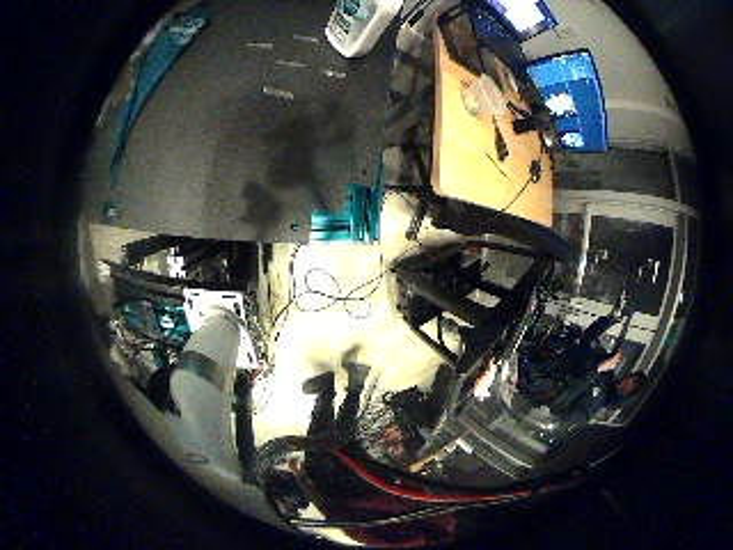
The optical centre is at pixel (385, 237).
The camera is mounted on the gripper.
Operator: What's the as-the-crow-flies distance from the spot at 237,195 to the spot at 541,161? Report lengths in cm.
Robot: 114.1 centimeters
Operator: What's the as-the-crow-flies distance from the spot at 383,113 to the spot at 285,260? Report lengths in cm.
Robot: 96.6 centimeters
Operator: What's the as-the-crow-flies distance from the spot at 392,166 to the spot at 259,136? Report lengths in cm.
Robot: 104.0 centimeters
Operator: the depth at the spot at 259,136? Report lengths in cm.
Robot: 17.7 centimeters
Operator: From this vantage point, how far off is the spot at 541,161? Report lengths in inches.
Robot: 25.9 inches
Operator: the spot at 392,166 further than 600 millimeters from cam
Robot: Yes
